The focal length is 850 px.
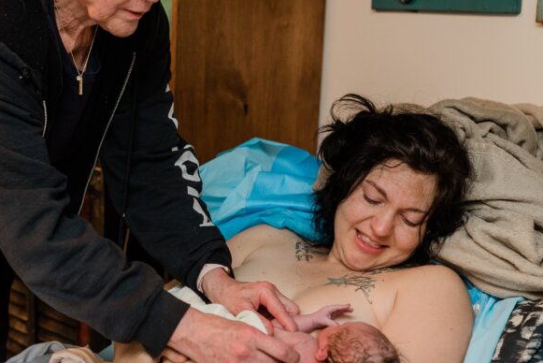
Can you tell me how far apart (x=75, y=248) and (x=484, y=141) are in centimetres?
90

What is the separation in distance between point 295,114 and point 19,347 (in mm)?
1193

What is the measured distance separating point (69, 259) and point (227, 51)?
110 cm

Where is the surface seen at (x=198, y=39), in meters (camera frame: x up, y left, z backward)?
(0.36, 0.19, -2.16)

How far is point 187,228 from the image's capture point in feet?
5.33

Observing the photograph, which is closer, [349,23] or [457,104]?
[457,104]

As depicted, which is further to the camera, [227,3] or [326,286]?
[227,3]

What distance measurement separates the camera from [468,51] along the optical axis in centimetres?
216

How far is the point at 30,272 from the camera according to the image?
1235 mm

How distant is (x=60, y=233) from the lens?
1256 millimetres

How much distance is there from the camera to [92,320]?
1.25 metres

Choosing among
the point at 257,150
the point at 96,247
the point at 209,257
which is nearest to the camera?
the point at 96,247

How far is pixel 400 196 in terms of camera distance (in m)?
1.66

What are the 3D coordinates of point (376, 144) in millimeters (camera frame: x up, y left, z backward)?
(75, -211, -1750)

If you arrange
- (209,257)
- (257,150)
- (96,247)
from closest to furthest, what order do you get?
1. (96,247)
2. (209,257)
3. (257,150)

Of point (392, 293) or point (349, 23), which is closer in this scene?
point (392, 293)

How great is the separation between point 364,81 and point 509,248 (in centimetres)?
87

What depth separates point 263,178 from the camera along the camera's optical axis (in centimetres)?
196

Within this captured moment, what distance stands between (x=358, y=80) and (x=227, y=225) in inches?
27.3

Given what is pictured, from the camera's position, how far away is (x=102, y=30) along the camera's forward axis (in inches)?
59.7

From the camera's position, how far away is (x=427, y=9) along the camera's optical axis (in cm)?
220

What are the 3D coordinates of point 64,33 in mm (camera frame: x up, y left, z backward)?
(253, 351, -1417)

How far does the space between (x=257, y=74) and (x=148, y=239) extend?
31.5 inches
